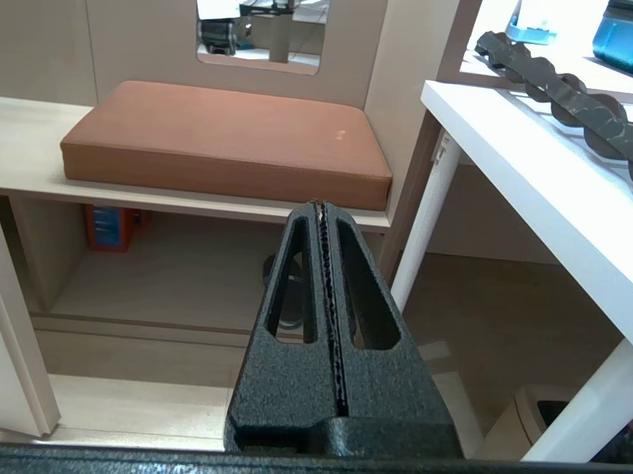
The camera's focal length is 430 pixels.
Query: Tell me the distance from the viewpoint to the point at (160, 42). Tell me briefly.
Result: 42.8 inches from the camera.
Query: Depth estimate for the point at (335, 56), please. Tell me briefly.
Result: Somewhere near 45.7 inches.
Query: Tell me how far into the scene the point at (358, 24) sits, measured from the camera. Tell me briefly.
Result: Roughly 43.9 inches.
Query: What is the depth value of the point at (107, 237)? Answer in a sentence.
Result: The point at (107, 237) sits about 46.7 inches away.
Query: The point at (335, 56) to the point at (338, 187), how far? Tell me briefly.
Result: Approximately 18.7 inches.
Query: Is the point at (581, 250) more in the foreground than the point at (338, 187)? (Y/N)
Result: Y
Query: So is the point at (60, 331) further from the camera than 100 inches, would you say? (Y/N)
Result: N
